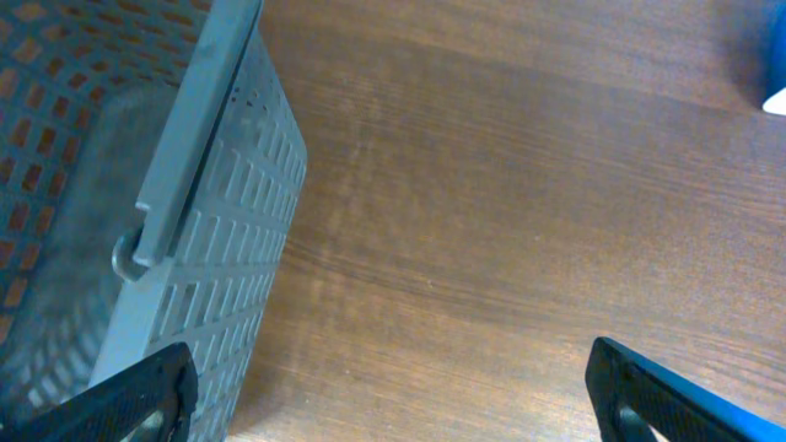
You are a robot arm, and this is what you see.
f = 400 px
Prompt: How far ahead of the fingertips is the grey basket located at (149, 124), measured along the gripper's pointing direction, in cm?
Response: 35.3 cm

Prompt: gripper to the grey basket: go left or go right?
Response: left

